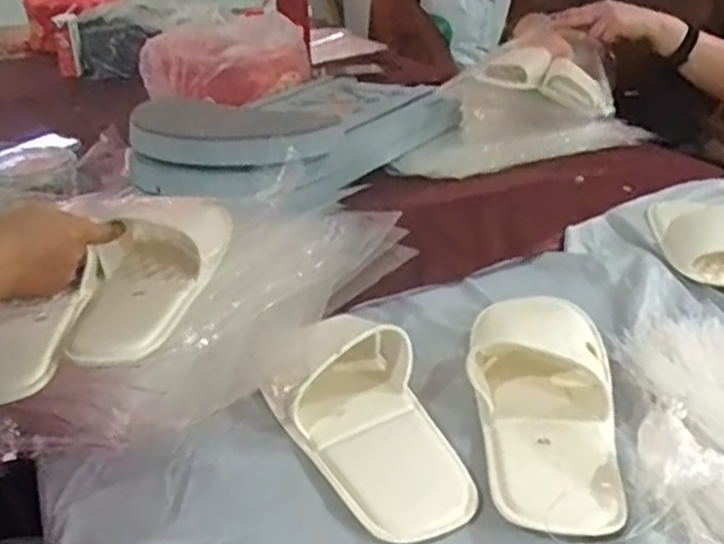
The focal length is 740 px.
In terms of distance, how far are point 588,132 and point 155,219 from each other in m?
0.761

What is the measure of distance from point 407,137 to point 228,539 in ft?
2.511

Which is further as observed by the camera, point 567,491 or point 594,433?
point 594,433

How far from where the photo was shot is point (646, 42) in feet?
4.166

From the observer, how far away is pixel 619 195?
1016mm

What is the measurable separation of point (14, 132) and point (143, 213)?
3.054 ft

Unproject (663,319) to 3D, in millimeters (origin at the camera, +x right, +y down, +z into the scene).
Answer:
(282, 44, 700)

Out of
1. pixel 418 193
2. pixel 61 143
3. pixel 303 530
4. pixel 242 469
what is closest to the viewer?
pixel 303 530

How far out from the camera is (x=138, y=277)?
0.646m

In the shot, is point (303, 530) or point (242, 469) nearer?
point (303, 530)

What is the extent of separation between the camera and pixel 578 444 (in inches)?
21.95

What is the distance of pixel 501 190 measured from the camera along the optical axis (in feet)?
3.334

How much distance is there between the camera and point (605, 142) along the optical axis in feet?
3.847

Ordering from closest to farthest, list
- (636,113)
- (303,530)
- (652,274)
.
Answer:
(303,530) < (652,274) < (636,113)

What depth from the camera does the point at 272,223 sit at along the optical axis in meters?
0.760

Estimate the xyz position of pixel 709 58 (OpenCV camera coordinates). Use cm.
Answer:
(58.5, -36.1, 125.6)

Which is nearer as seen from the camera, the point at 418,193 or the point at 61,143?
the point at 418,193

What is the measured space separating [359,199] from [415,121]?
334mm

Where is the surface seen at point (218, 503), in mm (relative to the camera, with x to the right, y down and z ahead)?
(-104, 168, 537)

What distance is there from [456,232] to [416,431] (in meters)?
0.411

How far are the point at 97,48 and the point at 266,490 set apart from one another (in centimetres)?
144.5

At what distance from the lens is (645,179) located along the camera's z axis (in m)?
1.032

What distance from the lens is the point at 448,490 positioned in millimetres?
516
